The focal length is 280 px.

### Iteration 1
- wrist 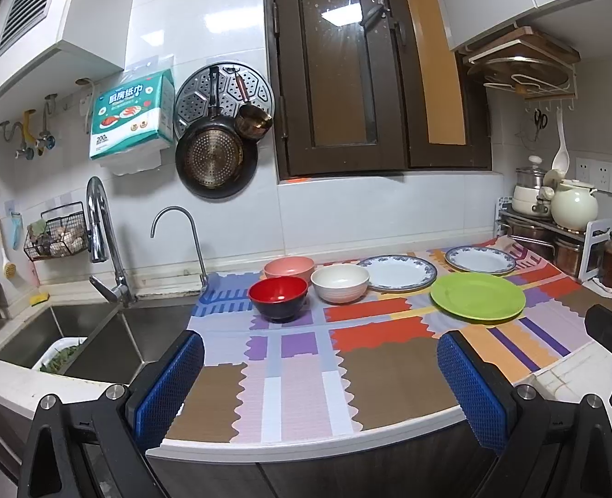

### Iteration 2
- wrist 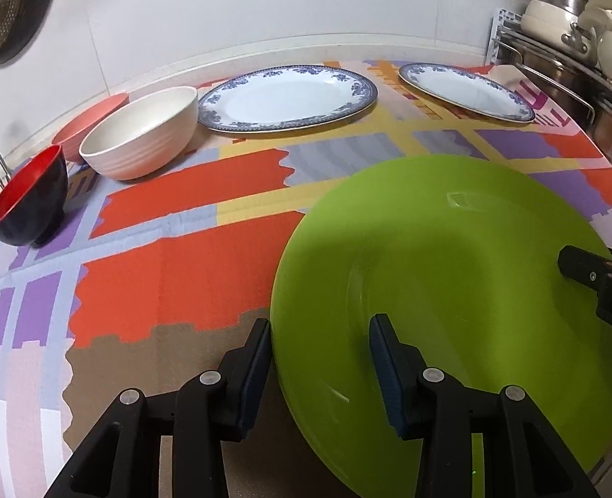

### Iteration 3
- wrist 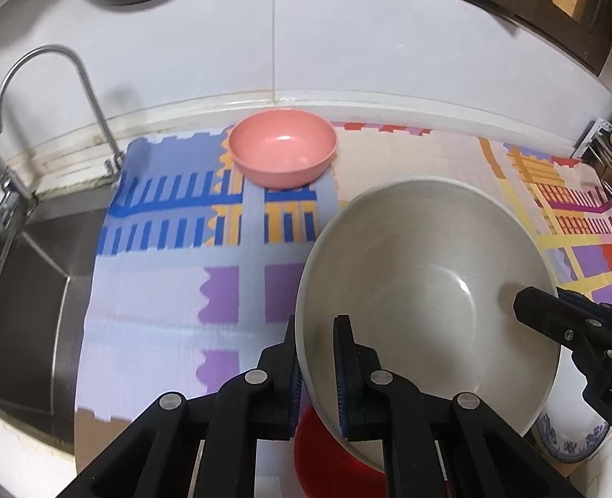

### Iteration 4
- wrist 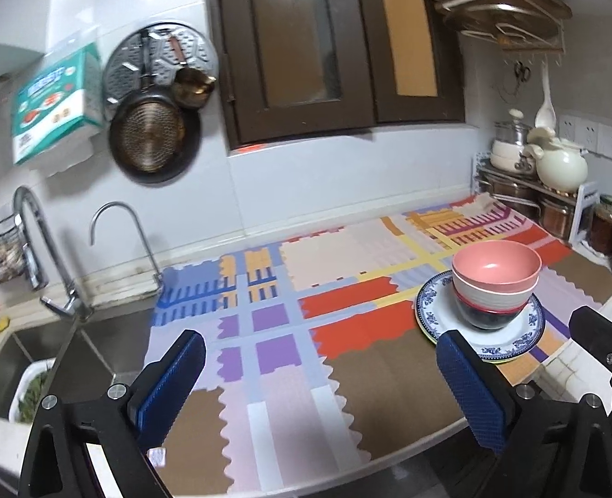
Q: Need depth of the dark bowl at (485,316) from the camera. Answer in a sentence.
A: Relative to the camera, the dark bowl at (485,316) sits at a depth of 11.8 inches.
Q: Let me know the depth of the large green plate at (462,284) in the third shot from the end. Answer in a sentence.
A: The camera's distance to the large green plate at (462,284) in the third shot from the end comes out to 5.3 inches.
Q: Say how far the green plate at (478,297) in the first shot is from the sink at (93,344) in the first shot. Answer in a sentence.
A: The 3D distance between the green plate at (478,297) in the first shot and the sink at (93,344) in the first shot comes to 35.6 inches.
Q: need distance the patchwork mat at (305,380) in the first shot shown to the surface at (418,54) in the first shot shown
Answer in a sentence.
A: The vector from the patchwork mat at (305,380) in the first shot shown to the surface at (418,54) in the first shot shown has a length of 38.0 inches.
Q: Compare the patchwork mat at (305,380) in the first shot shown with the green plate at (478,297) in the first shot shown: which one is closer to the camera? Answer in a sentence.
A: Comparing the patchwork mat at (305,380) in the first shot shown with the green plate at (478,297) in the first shot shown, the nearer to the camera is the patchwork mat.
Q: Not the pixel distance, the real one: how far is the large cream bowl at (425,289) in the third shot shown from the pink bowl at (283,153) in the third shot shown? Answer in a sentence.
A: Measured in 3D, the distance from the large cream bowl at (425,289) in the third shot shown to the pink bowl at (283,153) in the third shot shown is 10.7 inches.
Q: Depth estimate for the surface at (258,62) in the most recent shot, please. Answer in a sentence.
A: Along the camera's viewing axis, the surface at (258,62) in the most recent shot is 22.4 inches out.
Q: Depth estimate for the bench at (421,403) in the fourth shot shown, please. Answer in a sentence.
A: Relative to the camera, the bench at (421,403) in the fourth shot shown sits at a depth of 11.1 inches.
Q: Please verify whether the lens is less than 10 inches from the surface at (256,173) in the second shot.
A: Yep
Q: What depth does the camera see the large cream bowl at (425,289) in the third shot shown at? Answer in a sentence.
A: Relative to the camera, the large cream bowl at (425,289) in the third shot shown sits at a depth of 5.5 inches.
